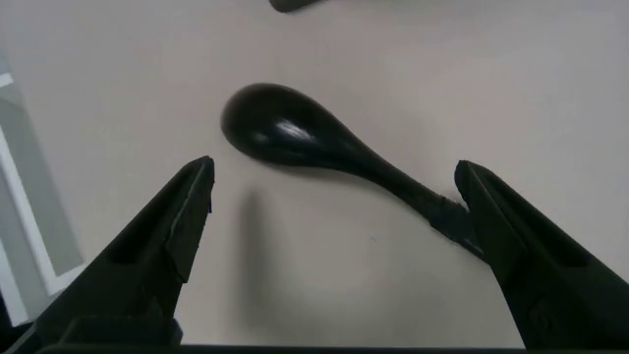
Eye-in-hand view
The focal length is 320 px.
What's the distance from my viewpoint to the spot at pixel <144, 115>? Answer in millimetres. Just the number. 178
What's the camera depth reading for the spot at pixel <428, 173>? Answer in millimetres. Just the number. 194
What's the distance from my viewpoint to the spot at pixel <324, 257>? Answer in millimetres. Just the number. 174
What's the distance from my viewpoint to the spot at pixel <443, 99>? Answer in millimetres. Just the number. 209
